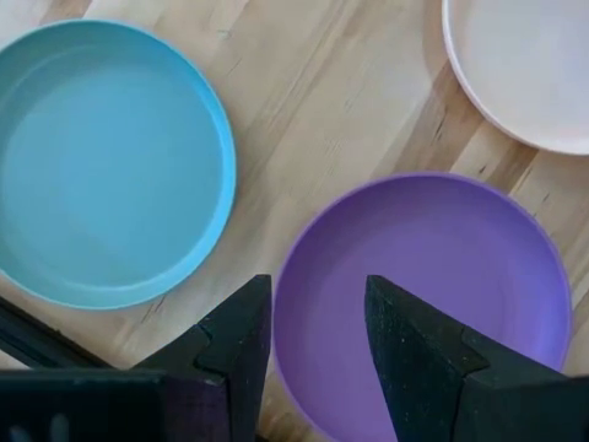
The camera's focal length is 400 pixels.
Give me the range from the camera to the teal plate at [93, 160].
around 26.9cm
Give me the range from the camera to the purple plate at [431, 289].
around 28.1cm
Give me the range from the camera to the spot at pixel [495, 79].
around 27.0cm
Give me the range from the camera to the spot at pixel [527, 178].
around 27.9cm
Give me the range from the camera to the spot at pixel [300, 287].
around 26.6cm
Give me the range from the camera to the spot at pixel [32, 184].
around 26.9cm
